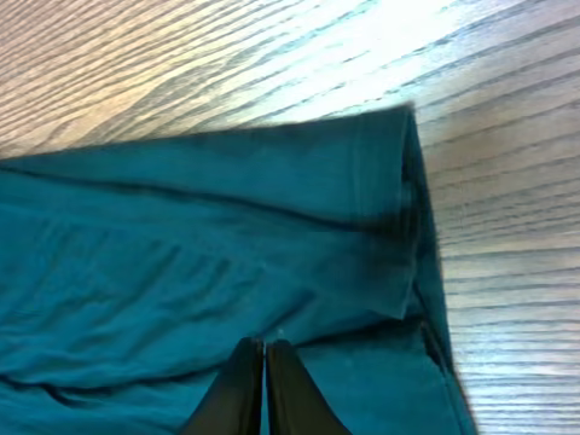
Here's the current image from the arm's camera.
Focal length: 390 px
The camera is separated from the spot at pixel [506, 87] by 16.5 centimetres.
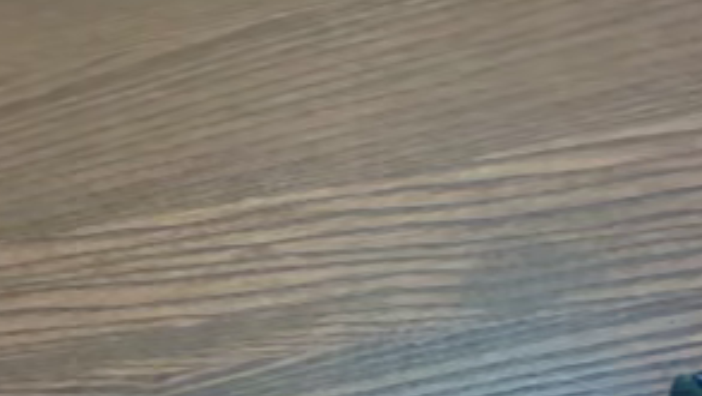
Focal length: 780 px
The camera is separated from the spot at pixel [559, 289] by 26.3 centimetres.
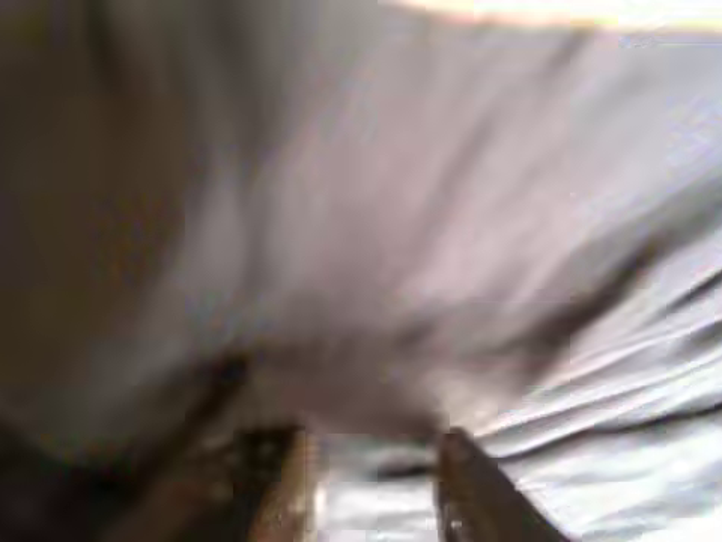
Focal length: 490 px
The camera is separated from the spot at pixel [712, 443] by 18.0 centimetres.
